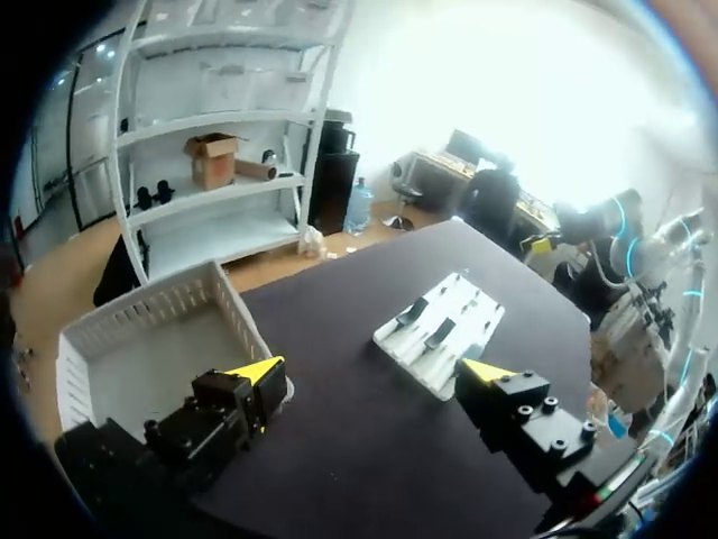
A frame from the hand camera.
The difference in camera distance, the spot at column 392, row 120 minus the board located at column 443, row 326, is 1516 mm.
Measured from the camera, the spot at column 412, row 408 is 282 mm away.
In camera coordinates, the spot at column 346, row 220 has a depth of 1985 mm.
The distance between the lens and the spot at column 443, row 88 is 1910 mm.
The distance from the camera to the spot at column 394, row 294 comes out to 455 mm.
